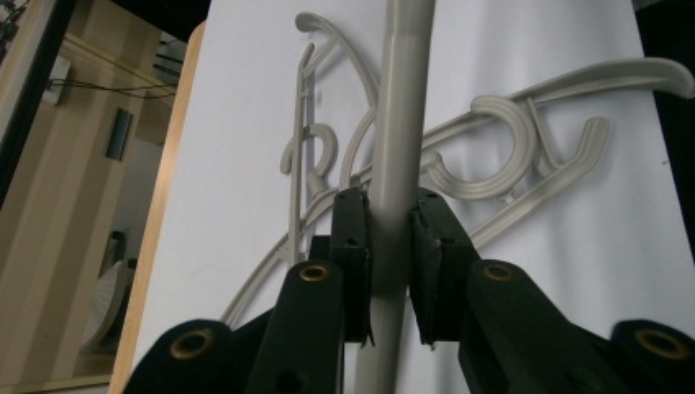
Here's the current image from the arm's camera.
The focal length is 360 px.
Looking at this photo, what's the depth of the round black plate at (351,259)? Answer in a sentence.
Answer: This image doesn't seem to have a round black plate in it.
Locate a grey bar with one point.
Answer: (402,99)
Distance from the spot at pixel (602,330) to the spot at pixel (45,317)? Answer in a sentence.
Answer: The distance separating the spot at pixel (45,317) and the spot at pixel (602,330) is roughly 1485 mm.
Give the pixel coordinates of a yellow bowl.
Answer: The camera can't see the yellow bowl from here.
